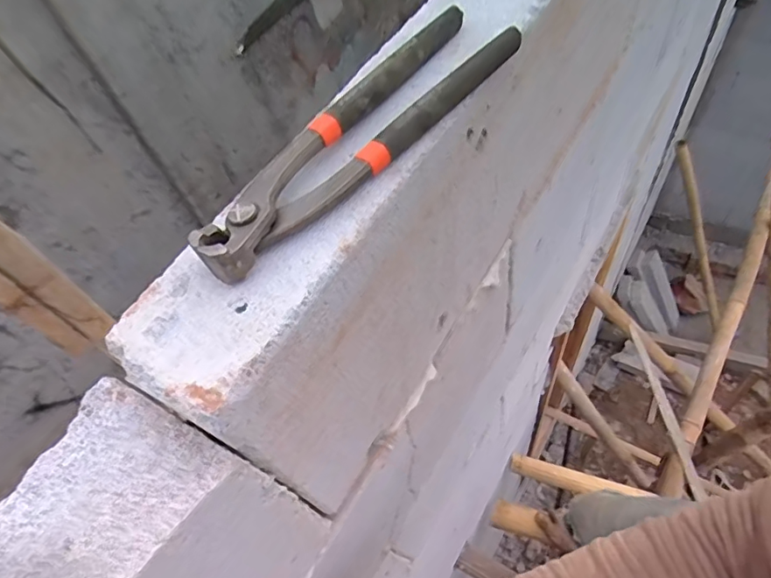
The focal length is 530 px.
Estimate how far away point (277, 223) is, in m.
0.268
